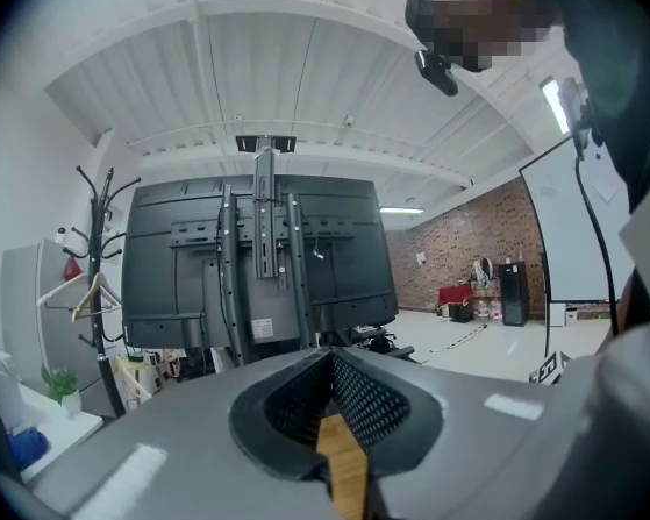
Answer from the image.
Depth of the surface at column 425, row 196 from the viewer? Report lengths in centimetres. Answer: That's 329.5 centimetres.
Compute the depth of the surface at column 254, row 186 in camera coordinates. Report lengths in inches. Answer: The camera is 22.6 inches from the surface at column 254, row 186.
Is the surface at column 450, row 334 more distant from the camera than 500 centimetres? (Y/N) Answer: N
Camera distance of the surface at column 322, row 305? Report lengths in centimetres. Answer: It's about 63.1 centimetres away.
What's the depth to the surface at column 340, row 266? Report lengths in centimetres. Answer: Maybe 68.9 centimetres.
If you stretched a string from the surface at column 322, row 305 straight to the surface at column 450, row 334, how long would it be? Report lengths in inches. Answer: The distance is about 113.2 inches.
